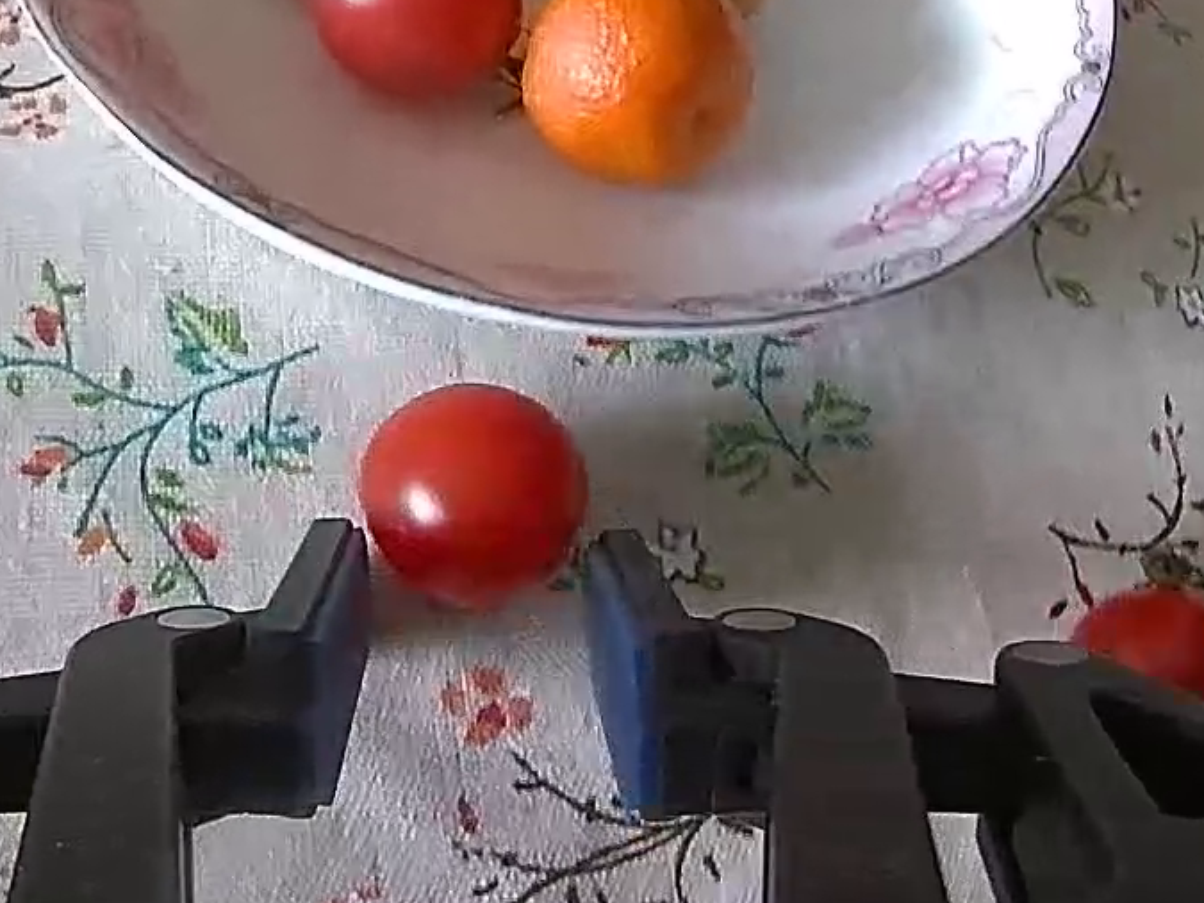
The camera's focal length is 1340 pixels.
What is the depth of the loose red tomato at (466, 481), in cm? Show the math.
Real size: about 2.6 cm
Endpoints: (422, 393), (521, 591)
Size in pixels = sqrt((521 - 422)^2 + (591 - 393)^2) = 221 px
Depth = focal length * real size / size in pixels = 1340 * 2.6 / 221 = 15.8 cm
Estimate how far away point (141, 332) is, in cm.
18.3
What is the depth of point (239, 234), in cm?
19.2
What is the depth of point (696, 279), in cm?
18.4
